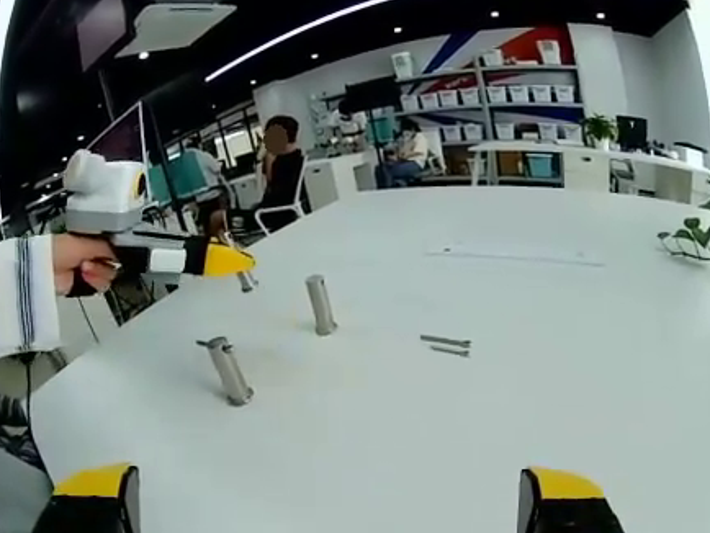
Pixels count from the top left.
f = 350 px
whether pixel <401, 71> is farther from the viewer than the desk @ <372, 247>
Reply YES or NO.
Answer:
YES
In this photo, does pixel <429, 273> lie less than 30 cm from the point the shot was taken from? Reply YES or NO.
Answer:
NO
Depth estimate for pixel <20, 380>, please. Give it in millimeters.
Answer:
1792 mm
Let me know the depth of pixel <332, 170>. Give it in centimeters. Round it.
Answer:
360 cm
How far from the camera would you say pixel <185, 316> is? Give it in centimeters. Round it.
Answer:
50 cm
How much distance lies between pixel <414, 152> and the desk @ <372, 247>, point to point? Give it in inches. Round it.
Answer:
164 in
